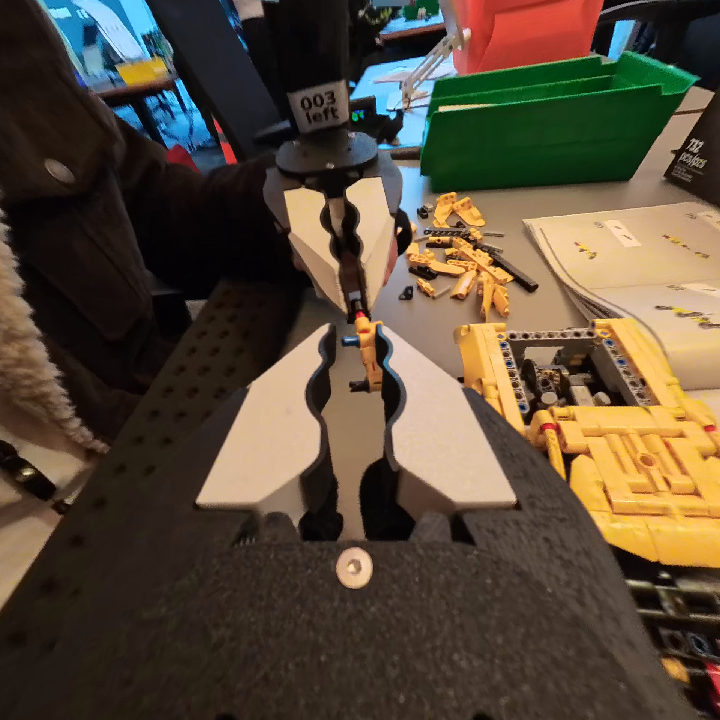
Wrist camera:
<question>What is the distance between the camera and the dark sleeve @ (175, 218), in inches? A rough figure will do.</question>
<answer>13 inches</answer>
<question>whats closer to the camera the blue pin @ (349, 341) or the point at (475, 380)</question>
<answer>the blue pin @ (349, 341)</answer>
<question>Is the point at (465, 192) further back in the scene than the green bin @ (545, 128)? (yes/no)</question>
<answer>yes</answer>
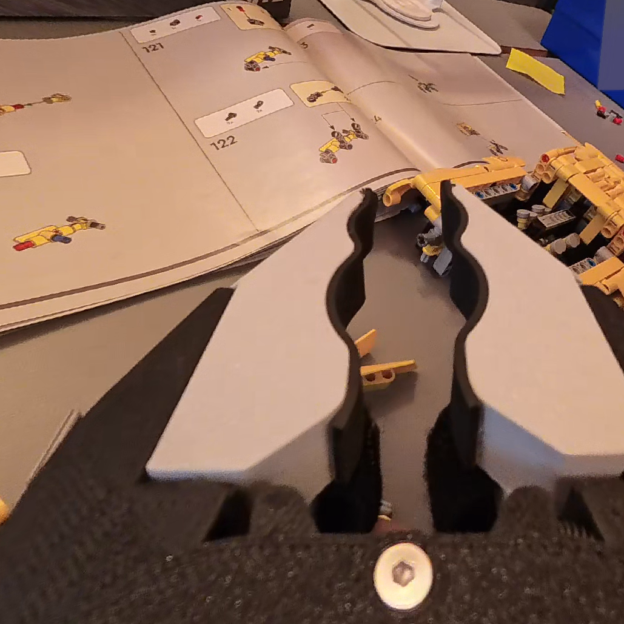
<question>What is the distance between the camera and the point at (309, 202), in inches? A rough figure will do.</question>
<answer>10 inches</answer>
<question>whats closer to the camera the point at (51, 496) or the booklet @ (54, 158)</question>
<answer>the point at (51, 496)</answer>
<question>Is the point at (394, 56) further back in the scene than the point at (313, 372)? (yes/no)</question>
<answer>yes</answer>
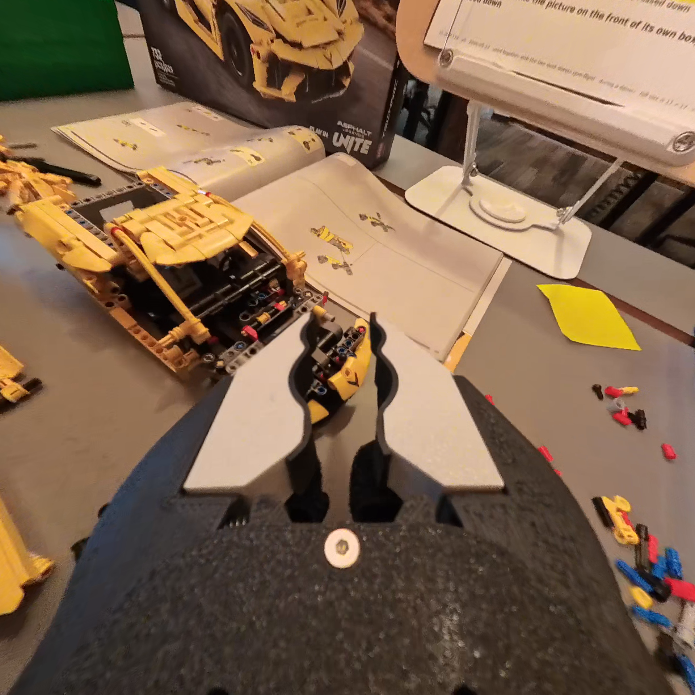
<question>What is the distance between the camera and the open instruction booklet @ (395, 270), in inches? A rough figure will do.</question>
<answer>11 inches</answer>
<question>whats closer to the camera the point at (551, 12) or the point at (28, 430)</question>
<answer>the point at (28, 430)</answer>
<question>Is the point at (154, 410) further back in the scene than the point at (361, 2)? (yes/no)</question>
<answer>no</answer>
